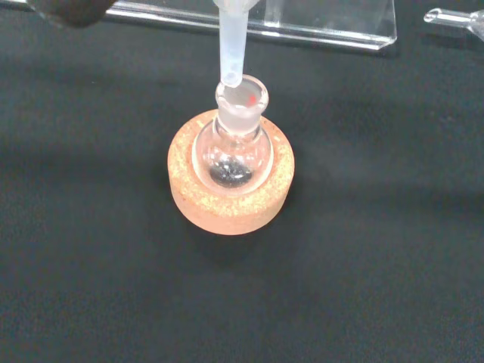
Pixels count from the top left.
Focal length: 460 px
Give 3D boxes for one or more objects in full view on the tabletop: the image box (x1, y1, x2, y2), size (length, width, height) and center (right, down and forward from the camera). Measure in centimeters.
clear glass tube: [192, 75, 274, 196]; [4.8, 3.7, 8.7]; [-0.4, -1.6, 27.2] cm

